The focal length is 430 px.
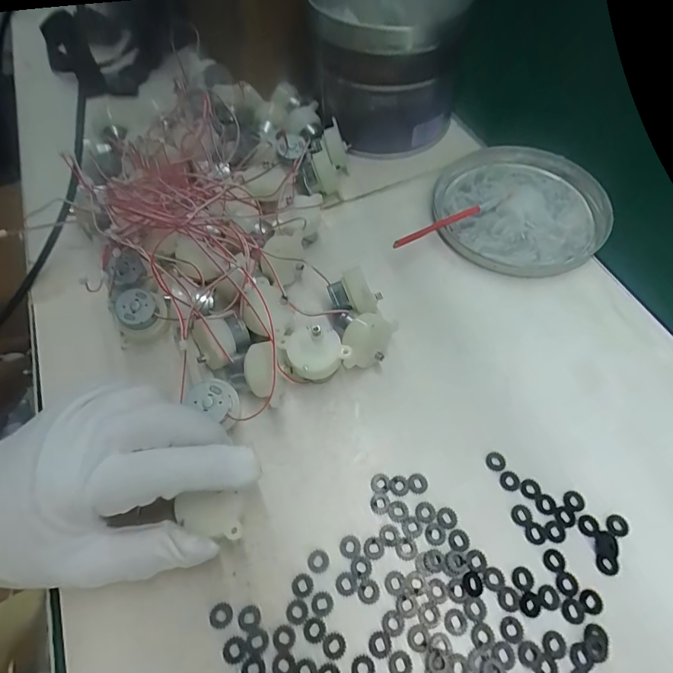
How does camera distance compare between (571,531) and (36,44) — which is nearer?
(571,531)

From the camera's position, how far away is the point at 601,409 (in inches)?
10.01

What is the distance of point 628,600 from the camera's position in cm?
20.4

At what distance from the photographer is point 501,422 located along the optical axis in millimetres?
250

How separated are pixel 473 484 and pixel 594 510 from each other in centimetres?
6.3

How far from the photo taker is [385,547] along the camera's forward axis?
219mm

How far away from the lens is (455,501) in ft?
0.751

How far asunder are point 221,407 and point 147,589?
0.091m

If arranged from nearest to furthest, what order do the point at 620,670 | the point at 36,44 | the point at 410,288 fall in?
the point at 620,670
the point at 410,288
the point at 36,44

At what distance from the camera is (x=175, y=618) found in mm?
200

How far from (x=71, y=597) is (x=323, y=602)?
0.117 metres

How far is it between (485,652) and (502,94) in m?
0.425

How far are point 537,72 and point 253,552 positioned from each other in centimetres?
44.9

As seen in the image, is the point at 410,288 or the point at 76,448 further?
the point at 410,288

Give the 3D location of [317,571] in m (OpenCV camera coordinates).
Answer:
(-0.010, 0.117, 0.213)

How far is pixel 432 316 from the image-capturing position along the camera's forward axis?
0.275 metres

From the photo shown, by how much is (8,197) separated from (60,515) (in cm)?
53.5

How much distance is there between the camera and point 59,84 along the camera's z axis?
0.439 m

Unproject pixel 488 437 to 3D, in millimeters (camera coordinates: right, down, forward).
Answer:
(87, 58, 245)

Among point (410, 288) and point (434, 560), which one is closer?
point (434, 560)

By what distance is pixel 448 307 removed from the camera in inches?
11.06

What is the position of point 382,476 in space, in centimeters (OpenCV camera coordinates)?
(2.5, 7.7, 23.6)

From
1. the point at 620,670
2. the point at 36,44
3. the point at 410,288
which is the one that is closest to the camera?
the point at 620,670
